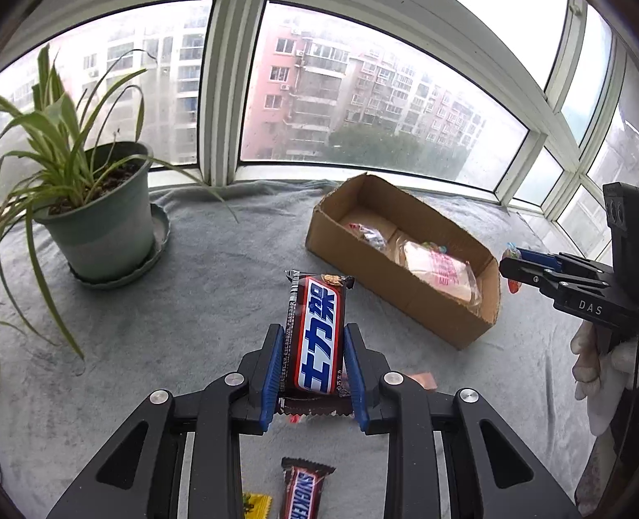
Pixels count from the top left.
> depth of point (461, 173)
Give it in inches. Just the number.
24.1
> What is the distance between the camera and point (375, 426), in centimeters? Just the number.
6.3
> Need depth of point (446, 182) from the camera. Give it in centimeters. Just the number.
60.9
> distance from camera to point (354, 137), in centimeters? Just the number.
44.1
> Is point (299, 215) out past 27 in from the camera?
no
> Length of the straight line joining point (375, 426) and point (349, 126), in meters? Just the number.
0.465
